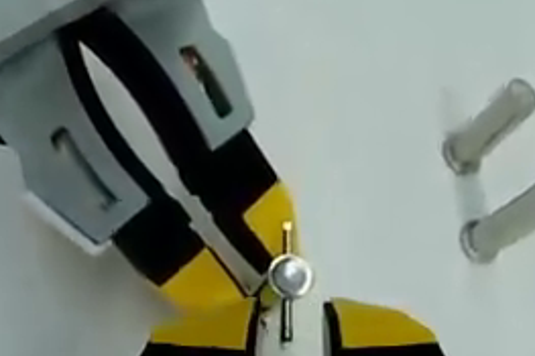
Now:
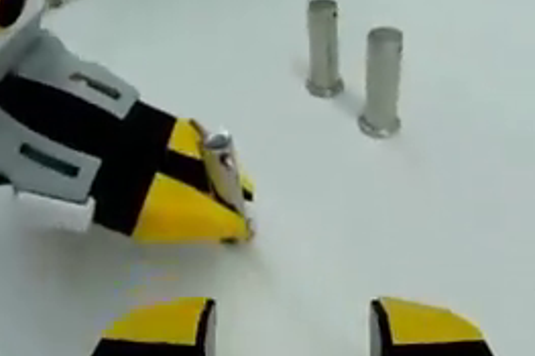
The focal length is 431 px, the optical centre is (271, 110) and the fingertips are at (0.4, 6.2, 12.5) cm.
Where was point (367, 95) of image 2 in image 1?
[493, 216]
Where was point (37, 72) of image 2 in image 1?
[144, 19]
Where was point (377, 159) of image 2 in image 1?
[458, 282]
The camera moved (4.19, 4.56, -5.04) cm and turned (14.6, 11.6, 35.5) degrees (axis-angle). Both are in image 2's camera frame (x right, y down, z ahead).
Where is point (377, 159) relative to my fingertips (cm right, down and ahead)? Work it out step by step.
In image 1: (458, 282)
Lens distortion: large, but it has little effect on this depth
With the camera's turn undone = (458, 282) rotated by (-14.6, -11.6, -35.5) degrees = (476, 271)
Disparity in y = 271 − 159 = 112 px
Pixels from centre = 271 − 110 = 161 px
Depth = (focal length × move down − pixels from centre × move ahead) / disparity = (431 × 4.56 − 161 × (-5.04)) / 112 = (1965.36 − (-811.44)) / 112 = 2776.8 / 112 = 24.8 cm
Right of the camera = (x − centre x) × depth / focal length = (377 − 271) × 24.8 / 431 = 6.1 cm
Down from the camera = (y − centre y) × depth / focal length = (159 − 110) × 24.8 / 431 = 2.8 cm
Offset = (right, down, depth) − fingertips = (6.1, 2.8, 24.8) − (0.4, 6.2, 12.5) = (5.7, -3.4, 12.3) cm
Between the fingers? no
